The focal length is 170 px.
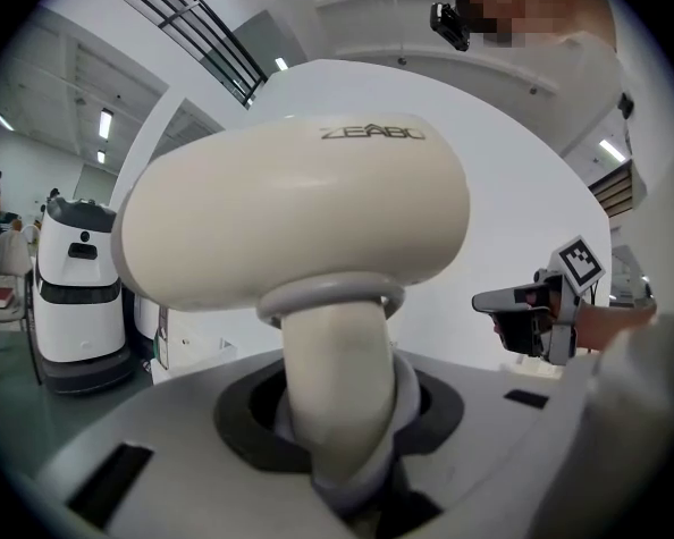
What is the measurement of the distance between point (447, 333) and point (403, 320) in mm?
193

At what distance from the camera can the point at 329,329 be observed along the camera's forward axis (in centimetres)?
6.5

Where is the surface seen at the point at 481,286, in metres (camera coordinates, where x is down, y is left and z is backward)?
(0.081, -0.643, -0.635)

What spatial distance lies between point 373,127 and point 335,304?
0.07 meters

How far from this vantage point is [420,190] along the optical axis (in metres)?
0.06

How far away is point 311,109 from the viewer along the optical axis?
4.011 ft

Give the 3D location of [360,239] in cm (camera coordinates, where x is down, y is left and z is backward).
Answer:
(-1.1, -0.9, -6.2)

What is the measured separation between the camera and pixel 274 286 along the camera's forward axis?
0.229ft

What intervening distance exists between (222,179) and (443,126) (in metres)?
1.55

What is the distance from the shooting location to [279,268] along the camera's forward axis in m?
0.06

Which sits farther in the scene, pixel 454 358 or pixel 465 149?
pixel 465 149

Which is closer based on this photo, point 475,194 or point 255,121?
point 475,194

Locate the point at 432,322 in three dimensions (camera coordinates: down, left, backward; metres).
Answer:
(0.227, -0.403, -0.657)

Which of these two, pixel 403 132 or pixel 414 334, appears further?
pixel 414 334

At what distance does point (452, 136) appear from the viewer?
879 mm

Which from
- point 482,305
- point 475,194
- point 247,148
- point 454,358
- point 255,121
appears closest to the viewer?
point 247,148

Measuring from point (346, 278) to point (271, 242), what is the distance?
3.1cm

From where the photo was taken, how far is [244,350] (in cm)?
46.0

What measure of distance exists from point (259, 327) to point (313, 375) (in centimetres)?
69.3

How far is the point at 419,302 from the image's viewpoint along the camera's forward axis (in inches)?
27.32

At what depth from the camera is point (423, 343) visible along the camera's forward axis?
0.65 metres

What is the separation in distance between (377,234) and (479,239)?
91.2 cm

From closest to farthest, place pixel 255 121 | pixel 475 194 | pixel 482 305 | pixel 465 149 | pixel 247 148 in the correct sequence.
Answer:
pixel 247 148 < pixel 482 305 < pixel 475 194 < pixel 465 149 < pixel 255 121
